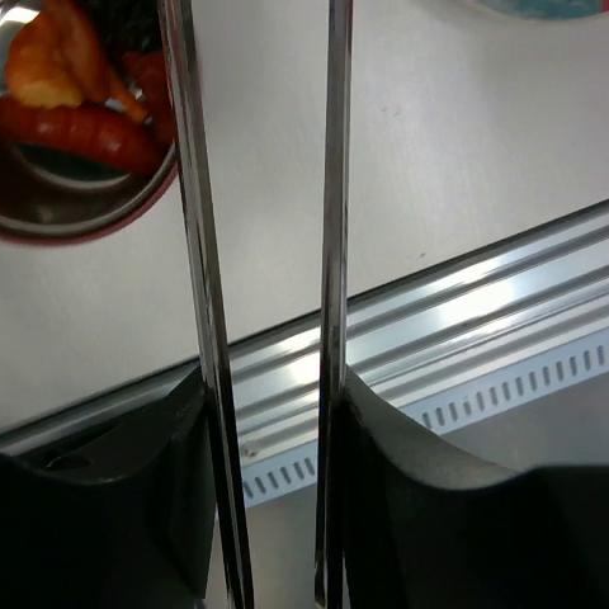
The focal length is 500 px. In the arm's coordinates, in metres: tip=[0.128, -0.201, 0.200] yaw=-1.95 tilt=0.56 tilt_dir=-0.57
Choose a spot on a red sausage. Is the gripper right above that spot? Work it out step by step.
Red sausage: pixel (93, 132)
Going straight down, the gripper lands at: (244, 244)
Error right in the picture ≈ -0.081 m
Error up in the picture ≈ 0.071 m
Picture right, in the arm's axes = (cos(yaw), sin(yaw)) = (cos(-1.95), sin(-1.95)) = (-0.370, -0.929)
Picture up, in the arm's axes = (-sin(yaw), cos(yaw)) = (0.929, -0.370)
Move = error right × picture right + error up × picture up = -0.081 × (-0.370, -0.929) + 0.071 × (0.929, -0.370) = (0.096, 0.049) m
Goal = tip + move = (0.128, -0.201) + (0.096, 0.049) = (0.224, -0.152) m
Distance to move = √(0.096² + 0.049²) = 0.108 m
Lined up (within 0.02 m)? 0.108 ≥ 0.02, so no
